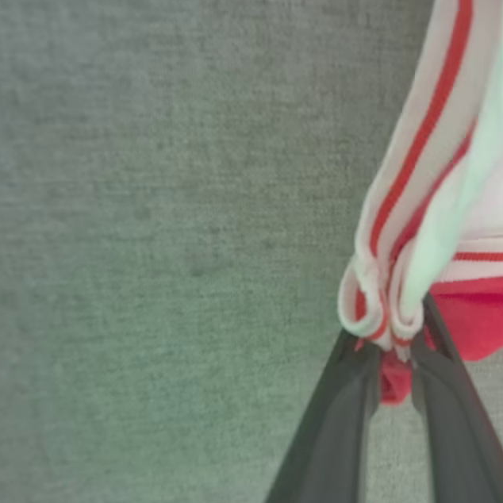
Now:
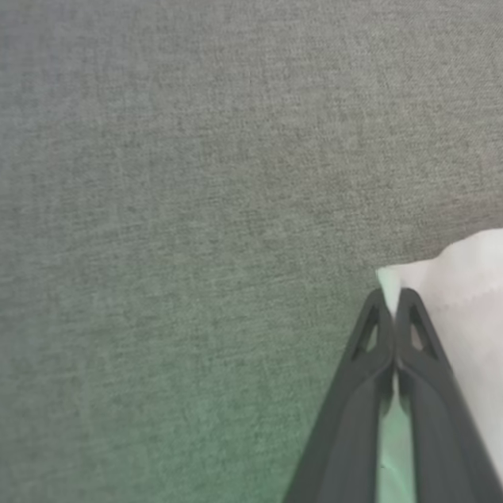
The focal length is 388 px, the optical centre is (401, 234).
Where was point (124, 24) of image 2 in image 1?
out of view
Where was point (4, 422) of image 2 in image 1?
out of view
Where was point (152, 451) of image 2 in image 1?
out of view
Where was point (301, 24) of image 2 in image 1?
out of view
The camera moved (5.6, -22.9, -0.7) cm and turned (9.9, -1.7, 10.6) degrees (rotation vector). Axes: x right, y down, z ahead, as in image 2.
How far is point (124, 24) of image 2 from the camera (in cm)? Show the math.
In image 1: out of view, so can't triangulate
Depth ≈ 13.2 cm
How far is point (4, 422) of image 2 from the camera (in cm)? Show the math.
In image 1: out of view, so can't triangulate
Depth ≈ 10.5 cm
